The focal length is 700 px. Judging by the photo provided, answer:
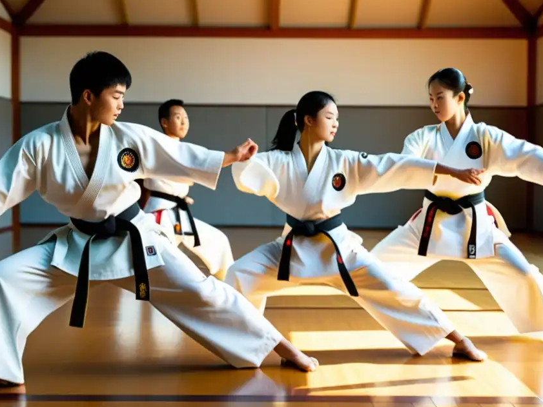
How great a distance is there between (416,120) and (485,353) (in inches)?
278

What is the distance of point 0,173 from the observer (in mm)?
2461

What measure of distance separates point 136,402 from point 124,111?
7.75 metres

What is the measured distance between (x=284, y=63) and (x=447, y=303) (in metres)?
6.09

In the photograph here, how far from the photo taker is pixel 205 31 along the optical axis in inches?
380

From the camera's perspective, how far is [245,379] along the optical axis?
103 inches

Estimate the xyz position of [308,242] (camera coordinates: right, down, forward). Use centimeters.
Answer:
(16, 17, 294)

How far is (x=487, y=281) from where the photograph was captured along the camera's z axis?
3314mm

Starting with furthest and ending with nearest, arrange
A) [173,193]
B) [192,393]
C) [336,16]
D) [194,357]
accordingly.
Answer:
[336,16]
[173,193]
[194,357]
[192,393]

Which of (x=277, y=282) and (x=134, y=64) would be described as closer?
(x=277, y=282)

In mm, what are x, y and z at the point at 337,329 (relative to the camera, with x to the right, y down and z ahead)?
(333, 640, 3531)

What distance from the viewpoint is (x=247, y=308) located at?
2703 millimetres

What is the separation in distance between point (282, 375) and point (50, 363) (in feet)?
3.14

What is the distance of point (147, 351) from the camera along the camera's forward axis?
3056 mm

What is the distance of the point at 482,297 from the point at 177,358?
7.65ft

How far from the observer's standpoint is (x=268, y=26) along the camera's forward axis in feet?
31.8

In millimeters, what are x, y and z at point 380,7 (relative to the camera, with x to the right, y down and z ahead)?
(1461, -2627, 9373)

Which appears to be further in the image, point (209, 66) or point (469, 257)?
point (209, 66)

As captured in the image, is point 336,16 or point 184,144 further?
point 336,16

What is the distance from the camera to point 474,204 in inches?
128

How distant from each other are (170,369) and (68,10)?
7.81 meters

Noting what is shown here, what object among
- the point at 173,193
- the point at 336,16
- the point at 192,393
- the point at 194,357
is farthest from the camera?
the point at 336,16

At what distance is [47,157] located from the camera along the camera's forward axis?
2474 mm
